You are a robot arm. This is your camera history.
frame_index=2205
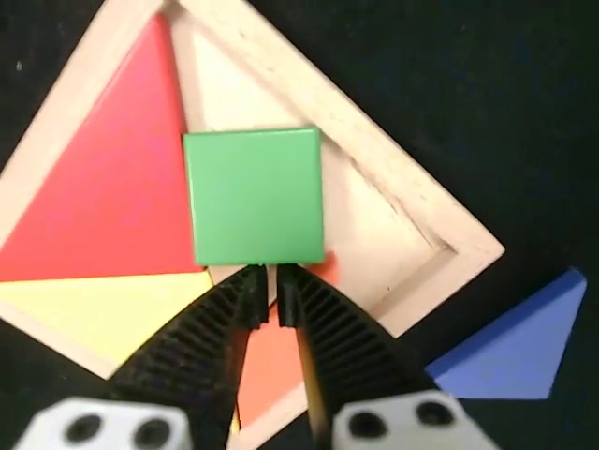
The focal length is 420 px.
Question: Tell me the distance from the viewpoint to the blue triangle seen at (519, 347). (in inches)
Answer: Approximately 5.3 inches.

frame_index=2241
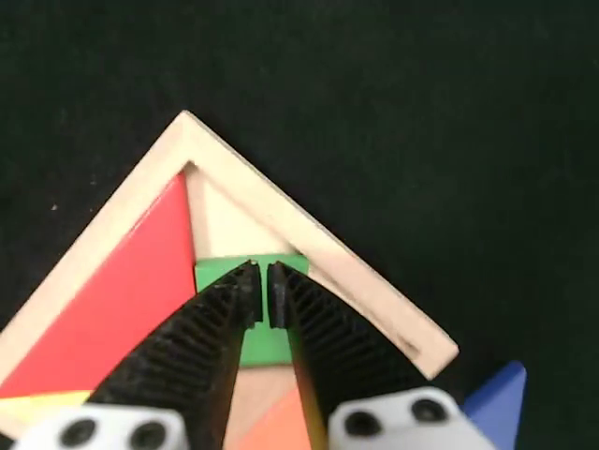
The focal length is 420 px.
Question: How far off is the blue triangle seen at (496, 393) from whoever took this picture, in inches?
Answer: Approximately 6.0 inches.

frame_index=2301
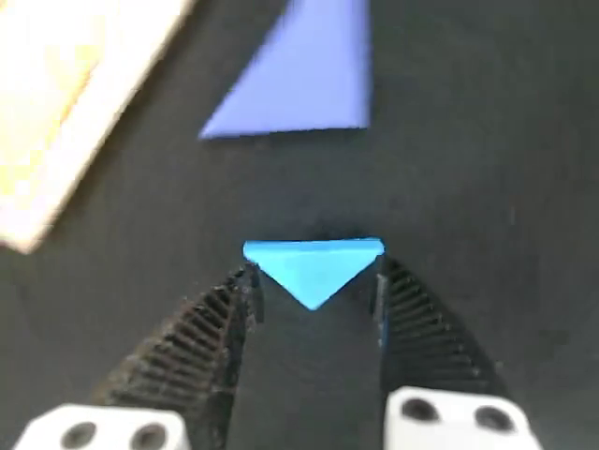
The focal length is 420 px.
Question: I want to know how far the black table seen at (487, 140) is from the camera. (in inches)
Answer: Approximately 5.4 inches.

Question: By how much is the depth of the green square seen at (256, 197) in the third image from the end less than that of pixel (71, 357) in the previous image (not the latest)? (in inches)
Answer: 1.0 inches.

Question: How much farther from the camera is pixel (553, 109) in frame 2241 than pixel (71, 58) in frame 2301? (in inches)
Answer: 0.9 inches.

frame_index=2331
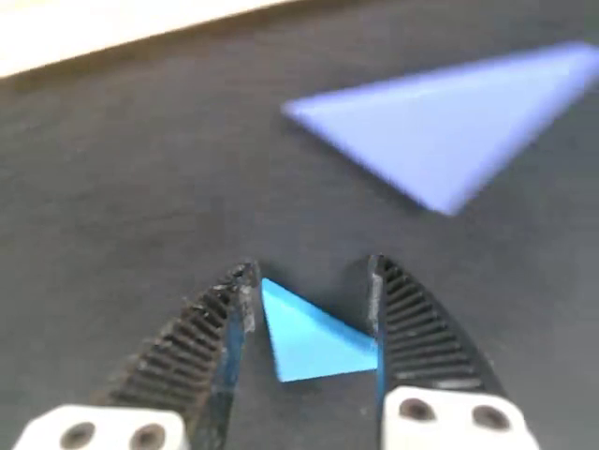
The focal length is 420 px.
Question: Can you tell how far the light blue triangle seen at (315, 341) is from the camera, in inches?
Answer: Approximately 5.1 inches.

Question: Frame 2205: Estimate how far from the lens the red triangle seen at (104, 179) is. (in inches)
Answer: Approximately 4.5 inches.

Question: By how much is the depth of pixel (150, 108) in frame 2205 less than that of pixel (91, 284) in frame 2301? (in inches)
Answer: 1.7 inches.

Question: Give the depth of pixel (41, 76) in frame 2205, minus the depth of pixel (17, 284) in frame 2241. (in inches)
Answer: -1.1 inches.

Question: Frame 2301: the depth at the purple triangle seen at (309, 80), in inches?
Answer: Approximately 4.7 inches.

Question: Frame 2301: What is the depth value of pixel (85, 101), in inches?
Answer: Approximately 4.7 inches.

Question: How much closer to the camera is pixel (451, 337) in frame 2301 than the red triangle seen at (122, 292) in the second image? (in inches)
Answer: 1.5 inches.

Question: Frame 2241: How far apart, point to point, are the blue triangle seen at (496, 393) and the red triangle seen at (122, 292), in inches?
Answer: Approximately 5.3 inches.

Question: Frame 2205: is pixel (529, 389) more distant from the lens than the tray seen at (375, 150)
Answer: Yes.

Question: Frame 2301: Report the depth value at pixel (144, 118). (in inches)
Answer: Approximately 5.0 inches.

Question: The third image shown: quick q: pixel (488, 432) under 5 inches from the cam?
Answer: Yes.

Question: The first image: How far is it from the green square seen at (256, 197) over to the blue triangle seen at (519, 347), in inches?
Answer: Approximately 3.8 inches.

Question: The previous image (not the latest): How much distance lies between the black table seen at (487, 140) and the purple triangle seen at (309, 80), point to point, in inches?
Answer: Approximately 2.4 inches.

